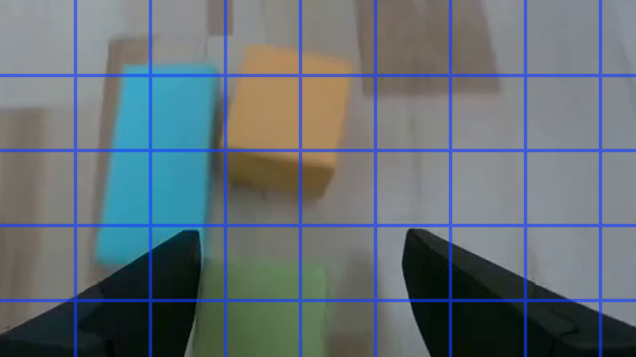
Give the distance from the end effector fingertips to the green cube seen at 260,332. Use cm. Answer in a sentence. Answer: The distance separating the green cube seen at 260,332 from the fingertips is 2.3 cm.
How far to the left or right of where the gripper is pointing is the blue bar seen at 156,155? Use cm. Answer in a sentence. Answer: Centering the tool tip on the blue bar seen at 156,155 calls for a sideways translation of 4.1 cm to the left.
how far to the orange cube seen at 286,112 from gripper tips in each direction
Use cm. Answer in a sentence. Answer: In the tool frame, the orange cube seen at 286,112 is offset from the fingertips by 0.5 cm to the left, 3.1 cm up and 1.4 cm forward.
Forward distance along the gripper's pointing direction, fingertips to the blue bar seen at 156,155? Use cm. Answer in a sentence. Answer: Counting only the direction the gripper points, the blue bar seen at 156,155 is ahead of the jaw tips by 2.1 cm.
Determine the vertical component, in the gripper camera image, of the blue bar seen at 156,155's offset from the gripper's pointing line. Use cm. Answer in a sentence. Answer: The vertical component of the blue bar seen at 156,155's offset from the gripper axis, in the wrist image, is 1.8 cm up.
